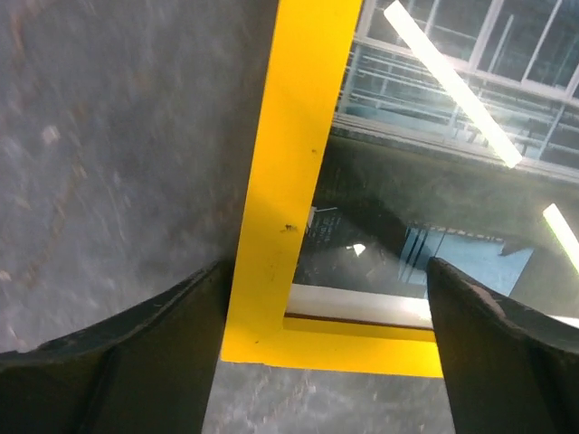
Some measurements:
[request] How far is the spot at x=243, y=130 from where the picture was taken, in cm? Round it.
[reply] ~13 cm
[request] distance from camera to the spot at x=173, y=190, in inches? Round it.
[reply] ~5 in
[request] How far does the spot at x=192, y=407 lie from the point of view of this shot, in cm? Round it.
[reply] ~11 cm
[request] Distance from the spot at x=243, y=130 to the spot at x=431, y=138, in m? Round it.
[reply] ~0.06 m
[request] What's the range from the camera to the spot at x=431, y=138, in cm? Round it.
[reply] ~13 cm
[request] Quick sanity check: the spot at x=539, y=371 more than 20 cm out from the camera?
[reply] no
